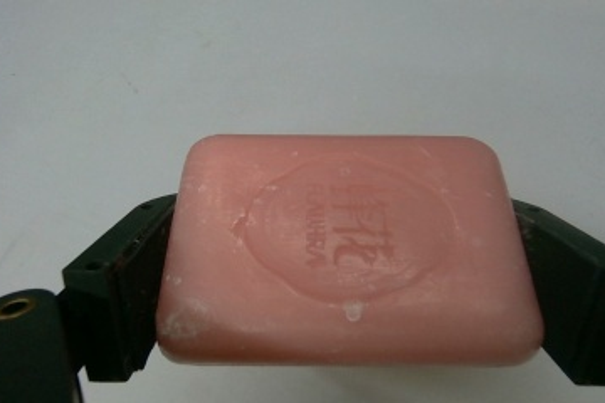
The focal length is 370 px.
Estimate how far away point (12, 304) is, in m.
0.062
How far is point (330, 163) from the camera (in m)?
0.083
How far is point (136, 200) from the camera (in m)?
0.247
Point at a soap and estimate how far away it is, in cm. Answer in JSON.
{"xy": [347, 262], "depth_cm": 7.2}
